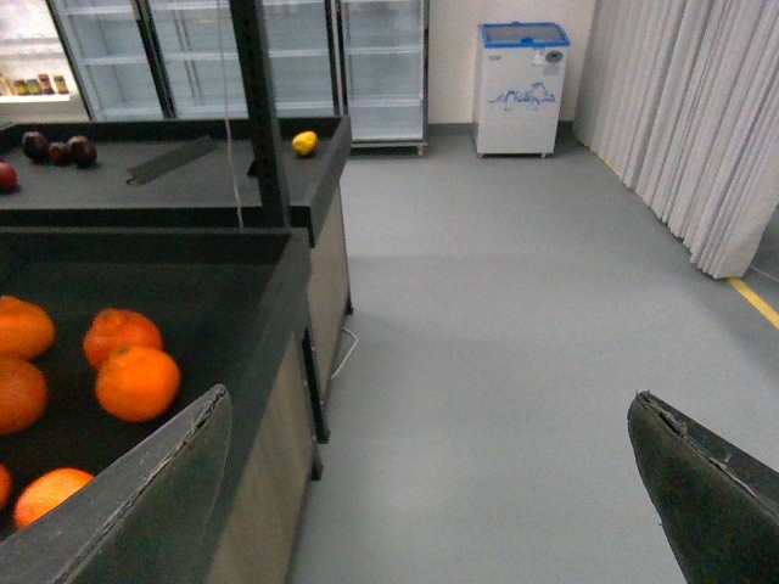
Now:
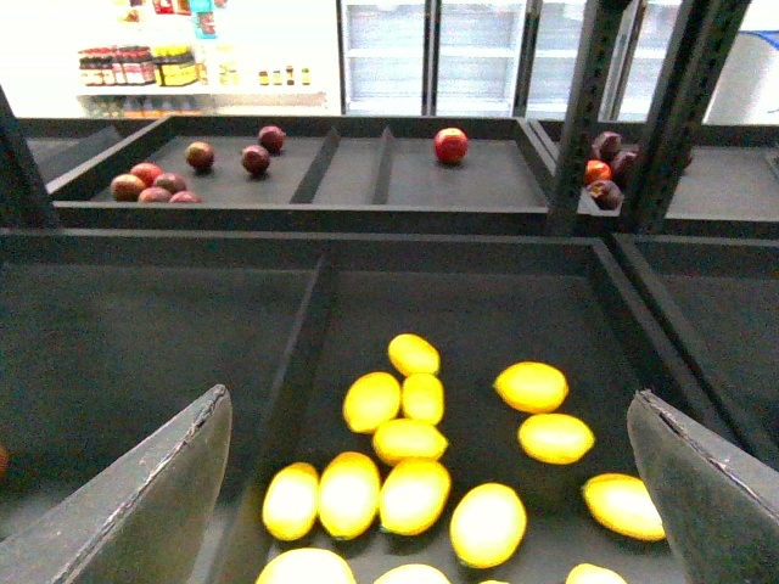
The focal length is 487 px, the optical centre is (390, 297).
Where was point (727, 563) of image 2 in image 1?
on the gripper
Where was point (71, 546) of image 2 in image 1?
on the gripper
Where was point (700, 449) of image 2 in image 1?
on the gripper
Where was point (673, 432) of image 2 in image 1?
on the gripper
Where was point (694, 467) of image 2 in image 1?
on the gripper
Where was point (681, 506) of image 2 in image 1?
on the gripper
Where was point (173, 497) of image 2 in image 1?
on the gripper
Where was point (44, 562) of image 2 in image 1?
on the gripper
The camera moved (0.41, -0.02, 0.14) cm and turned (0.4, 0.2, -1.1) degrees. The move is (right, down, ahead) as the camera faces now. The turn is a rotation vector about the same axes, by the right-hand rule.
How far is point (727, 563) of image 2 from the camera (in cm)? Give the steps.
Match in image 1: it moves with the camera, so can't triangulate
Estimated depth ≈ 7.6 cm
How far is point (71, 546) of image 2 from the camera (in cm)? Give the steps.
Match in image 1: it moves with the camera, so can't triangulate
Estimated depth ≈ 6.0 cm
